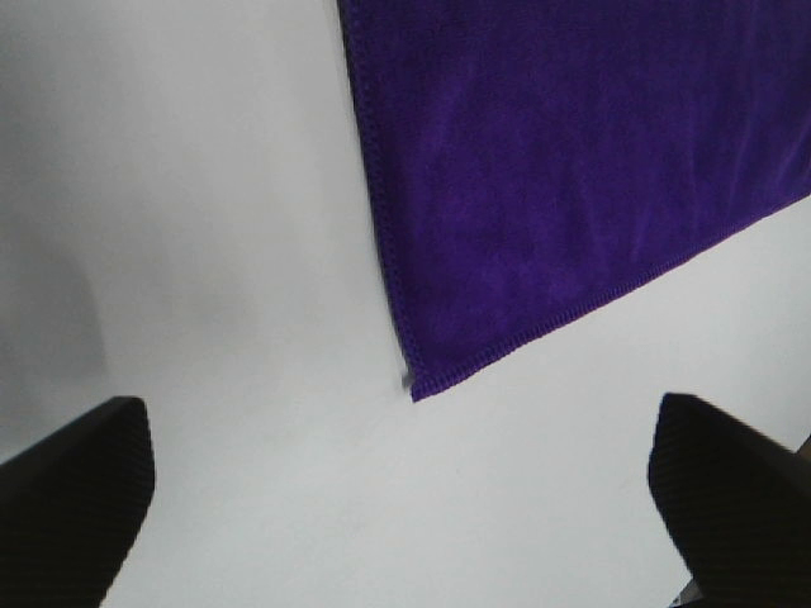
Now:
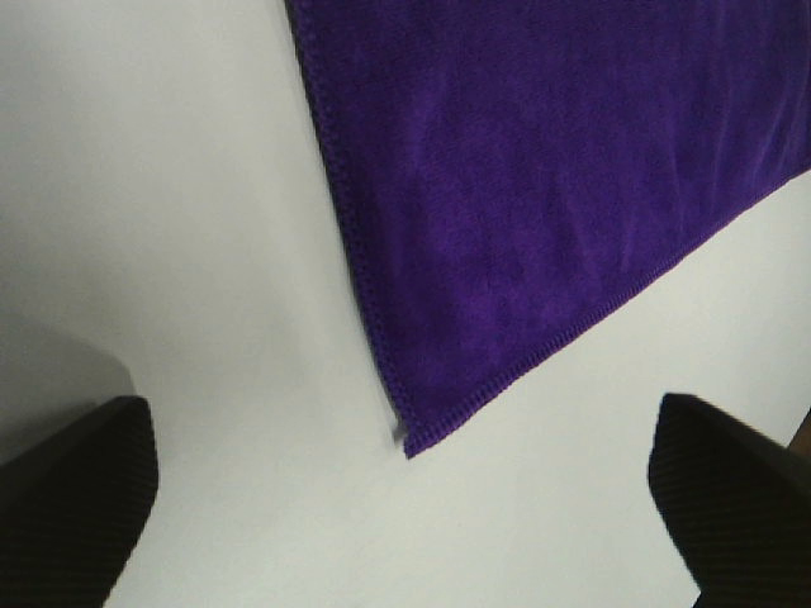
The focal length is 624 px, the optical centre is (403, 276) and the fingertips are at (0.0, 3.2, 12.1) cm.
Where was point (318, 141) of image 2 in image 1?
[355, 114]
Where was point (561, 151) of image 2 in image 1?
[579, 142]
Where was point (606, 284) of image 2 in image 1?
[615, 270]
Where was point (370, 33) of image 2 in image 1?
[408, 24]
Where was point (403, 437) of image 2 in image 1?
[411, 383]
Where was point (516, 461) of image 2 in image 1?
[514, 421]
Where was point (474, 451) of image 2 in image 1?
[476, 405]
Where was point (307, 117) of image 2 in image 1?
[347, 93]
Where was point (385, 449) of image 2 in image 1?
[395, 391]
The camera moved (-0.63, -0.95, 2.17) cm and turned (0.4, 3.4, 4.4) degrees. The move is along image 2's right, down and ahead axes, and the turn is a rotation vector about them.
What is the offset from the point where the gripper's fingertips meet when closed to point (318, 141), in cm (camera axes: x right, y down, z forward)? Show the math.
Same point in image 1: (355, 114)
Lens distortion: small
With the camera's turn undone = (355, 114) rotated by (-0.4, -3.4, -4.4) degrees = (305, 123)
Disparity in y = 123 − 141 = -18 px
Pixels from centre = 123 − 276 = -153 px
Depth = (focal length × move down − pixels from centre × move ahead) / disparity = (624 × (-0.95) − (-153) × 2.17) / (-18) = (-592.8 − (-332.01)) / (-18) = -260.79 / (-18) = 14.5 cm
Right of the camera = (x − centre x) × depth / focal length = (318 − 403) × 14.5 / 624 = -2.0 cm
Down from the camera = (y − centre y) × depth / focal length = (141 − 276) × 14.5 / 624 = -3.1 cm
Offset = (right, down, depth) − fingertips = (-2.0, -3.1, 14.5) − (0.0, 3.2, 12.1) = (-2.0, -6.3, 2.4) cm
Would closing now pinch that exact spot? no
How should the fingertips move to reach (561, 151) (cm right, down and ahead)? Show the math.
Same point in image 1: (579, 142)
Lens distortion: small
With the camera's turn undone = (579, 142) rotated by (-0.4, -3.4, -4.4) degrees = (529, 137)
Disparity in x = 529 − 561 = -32 px
Pixels from centre = 529 − 403 = 126 px
Depth = (focal length × move right − pixels from centre × move ahead) / disparity = (624 × (-0.63) − 126 × 2.17) / (-32) = (-393.12 − 273.42) / (-32) = -666.54 / (-32) = 20.8 cm
Right of the camera = (x − centre x) × depth / focal length = (561 − 403) × 20.8 / 624 = 5.3 cm
Down from the camera = (y − centre y) × depth / focal length = (151 − 276) × 20.8 / 624 = -4.2 cm
Offset = (right, down, depth) − fingertips = (5.3, -4.2, 20.8) − (0.0, 3.2, 12.1) = (5.3, -7.4, 8.7) cm
Would closing now pinch that exact spot? no
